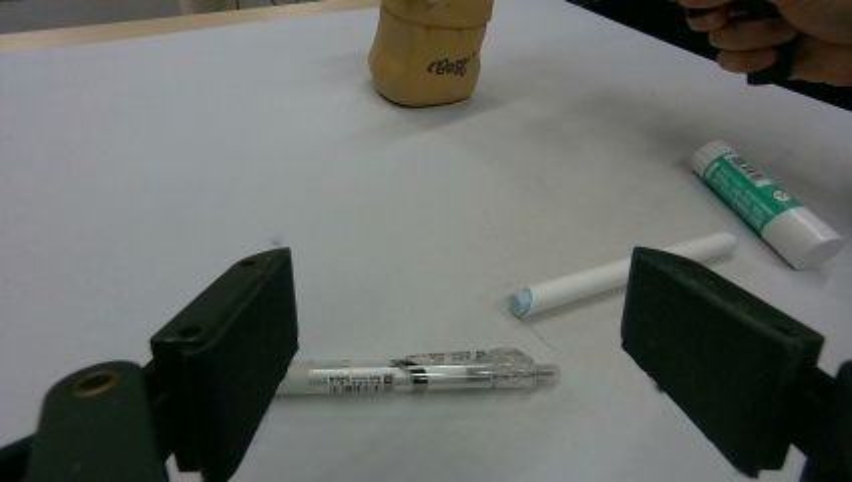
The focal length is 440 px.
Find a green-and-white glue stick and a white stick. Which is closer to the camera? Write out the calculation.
Green-and-white glue stick: pixel (770, 201), depth ≈ 25.4 cm
White stick: pixel (615, 274), depth ≈ 21.2 cm
Compare the depths: 21.2 < 25.4
Closer to the camera: white stick
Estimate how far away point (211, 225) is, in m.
0.215
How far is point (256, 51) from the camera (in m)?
0.366
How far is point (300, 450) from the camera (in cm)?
14.6
